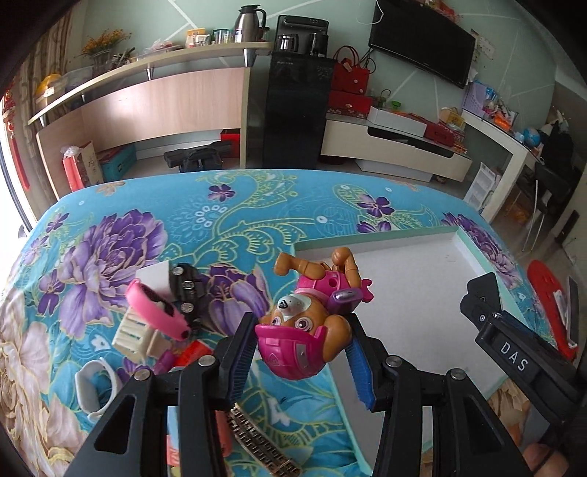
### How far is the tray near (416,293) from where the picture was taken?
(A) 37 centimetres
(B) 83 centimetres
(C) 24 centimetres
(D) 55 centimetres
(C)

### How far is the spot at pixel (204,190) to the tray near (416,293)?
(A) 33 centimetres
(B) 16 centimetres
(A)

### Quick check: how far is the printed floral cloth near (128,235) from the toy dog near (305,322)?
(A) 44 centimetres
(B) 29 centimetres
(B)

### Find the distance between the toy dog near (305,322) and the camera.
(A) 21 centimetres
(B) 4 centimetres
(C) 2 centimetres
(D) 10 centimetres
(D)

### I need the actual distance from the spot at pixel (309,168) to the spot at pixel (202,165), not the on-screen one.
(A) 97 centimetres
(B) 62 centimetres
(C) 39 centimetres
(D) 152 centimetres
(B)

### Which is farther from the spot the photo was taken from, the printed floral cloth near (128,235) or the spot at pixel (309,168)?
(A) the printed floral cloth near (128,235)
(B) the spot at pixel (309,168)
(B)

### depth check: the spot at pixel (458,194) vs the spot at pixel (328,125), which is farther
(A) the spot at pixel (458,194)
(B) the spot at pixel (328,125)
(A)

